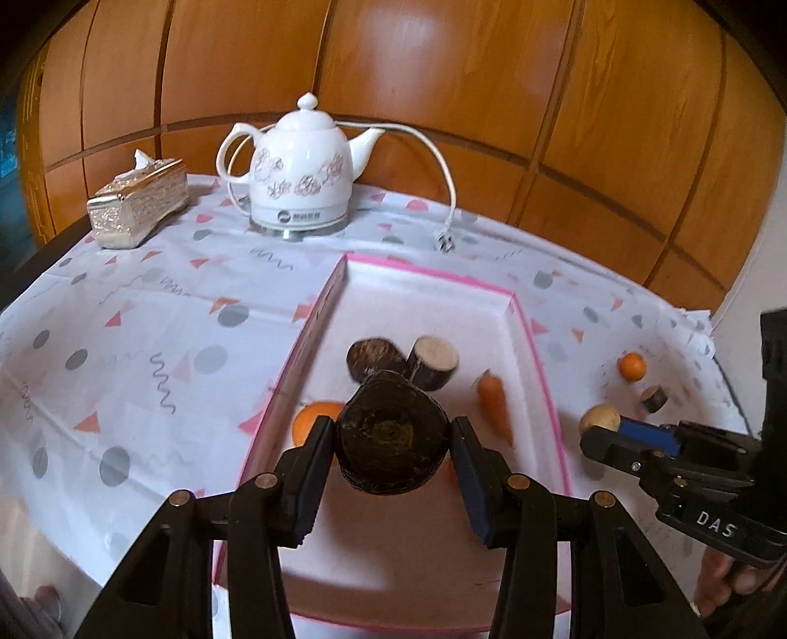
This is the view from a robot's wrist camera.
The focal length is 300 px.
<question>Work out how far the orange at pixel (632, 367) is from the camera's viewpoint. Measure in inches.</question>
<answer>11.4 inches.</answer>
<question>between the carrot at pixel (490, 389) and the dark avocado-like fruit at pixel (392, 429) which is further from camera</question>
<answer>The carrot.</answer>
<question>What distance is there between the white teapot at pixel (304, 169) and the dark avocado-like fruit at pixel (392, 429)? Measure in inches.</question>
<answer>13.3 inches.</answer>
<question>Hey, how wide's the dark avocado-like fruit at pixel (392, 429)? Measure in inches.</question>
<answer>1.7 inches.</answer>
